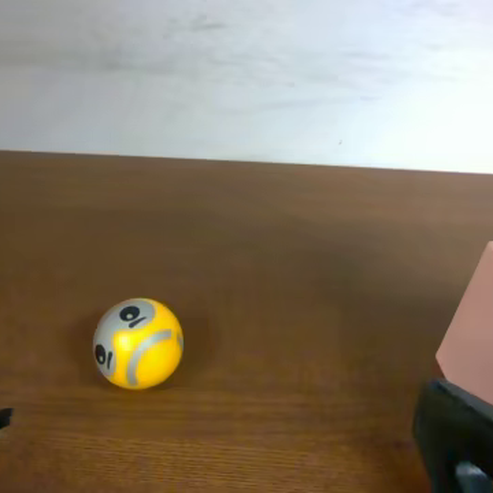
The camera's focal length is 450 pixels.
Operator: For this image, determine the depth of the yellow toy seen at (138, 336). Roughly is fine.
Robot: 274 millimeters.
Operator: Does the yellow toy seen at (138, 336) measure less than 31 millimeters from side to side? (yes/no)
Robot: no
